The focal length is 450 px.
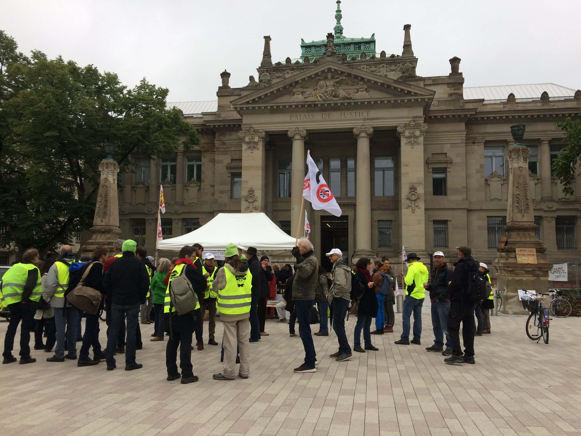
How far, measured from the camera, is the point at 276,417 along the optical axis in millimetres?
5512

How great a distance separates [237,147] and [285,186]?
5.34m

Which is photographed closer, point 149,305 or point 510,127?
point 149,305

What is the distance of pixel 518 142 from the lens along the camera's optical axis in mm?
20719

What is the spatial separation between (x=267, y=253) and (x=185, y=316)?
73.3 ft

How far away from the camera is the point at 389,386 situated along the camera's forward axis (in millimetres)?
7062

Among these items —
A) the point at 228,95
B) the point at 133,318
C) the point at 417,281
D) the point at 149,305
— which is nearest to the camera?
the point at 133,318

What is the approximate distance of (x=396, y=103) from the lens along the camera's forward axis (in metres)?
31.2

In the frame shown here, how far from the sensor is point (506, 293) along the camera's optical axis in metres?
18.3

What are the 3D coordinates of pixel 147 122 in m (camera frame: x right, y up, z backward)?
(-9.74, 6.49, -30.86)

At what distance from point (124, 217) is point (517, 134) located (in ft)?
104

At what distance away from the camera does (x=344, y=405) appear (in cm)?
601

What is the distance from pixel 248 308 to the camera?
24.7ft

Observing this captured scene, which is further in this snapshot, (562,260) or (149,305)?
(562,260)

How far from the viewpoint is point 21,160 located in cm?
3262

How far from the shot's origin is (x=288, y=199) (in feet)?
119

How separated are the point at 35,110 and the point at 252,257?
23317mm

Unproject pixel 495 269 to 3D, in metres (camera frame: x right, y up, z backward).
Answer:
(11.02, -2.77, -24.28)

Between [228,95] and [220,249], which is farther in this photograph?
[228,95]

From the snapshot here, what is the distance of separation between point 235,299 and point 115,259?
2608mm

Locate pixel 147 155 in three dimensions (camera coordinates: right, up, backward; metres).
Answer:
(-11.22, 4.91, -35.34)

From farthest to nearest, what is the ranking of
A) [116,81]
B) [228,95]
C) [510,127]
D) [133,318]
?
[228,95] > [116,81] > [510,127] > [133,318]

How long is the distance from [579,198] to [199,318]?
112 ft
